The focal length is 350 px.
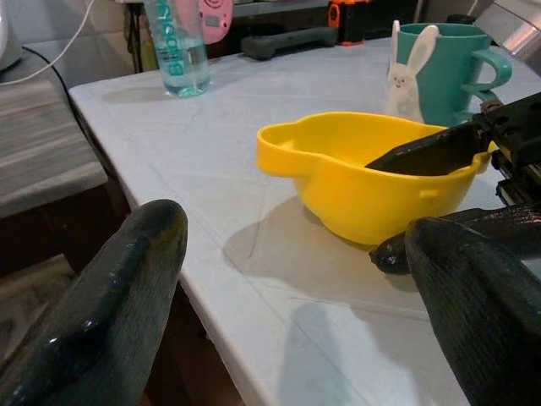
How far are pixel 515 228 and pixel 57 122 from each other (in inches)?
18.33

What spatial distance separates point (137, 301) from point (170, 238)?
2.3cm

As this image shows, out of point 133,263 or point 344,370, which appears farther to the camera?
point 344,370

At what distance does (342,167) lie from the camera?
0.162 meters

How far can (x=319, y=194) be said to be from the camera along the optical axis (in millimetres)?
184

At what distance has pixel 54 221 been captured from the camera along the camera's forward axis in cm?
31.5

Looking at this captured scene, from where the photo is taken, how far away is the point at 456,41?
25.9 cm

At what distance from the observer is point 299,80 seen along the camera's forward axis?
0.507 metres

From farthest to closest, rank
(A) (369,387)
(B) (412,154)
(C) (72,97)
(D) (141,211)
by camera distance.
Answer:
(C) (72,97)
(B) (412,154)
(A) (369,387)
(D) (141,211)

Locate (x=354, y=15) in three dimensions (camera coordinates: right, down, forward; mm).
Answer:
(163, -368, 680)

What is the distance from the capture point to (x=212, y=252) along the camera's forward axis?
0.684 ft

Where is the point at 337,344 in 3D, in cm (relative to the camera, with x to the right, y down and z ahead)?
(2.9, 6.4, 15.1)

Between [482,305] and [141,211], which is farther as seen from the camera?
[141,211]

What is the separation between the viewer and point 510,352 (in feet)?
0.194

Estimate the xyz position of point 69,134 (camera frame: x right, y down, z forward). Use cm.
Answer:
(-22.8, -7.4, 38.4)

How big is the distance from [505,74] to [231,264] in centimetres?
24.4

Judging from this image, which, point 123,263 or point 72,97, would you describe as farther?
point 72,97

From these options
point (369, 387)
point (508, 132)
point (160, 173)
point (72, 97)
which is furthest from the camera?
point (72, 97)

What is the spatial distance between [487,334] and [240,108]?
1.285 ft

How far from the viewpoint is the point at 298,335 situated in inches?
6.17

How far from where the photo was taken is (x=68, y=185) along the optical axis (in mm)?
305

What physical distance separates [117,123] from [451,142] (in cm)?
36.1

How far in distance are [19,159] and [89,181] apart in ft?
0.285
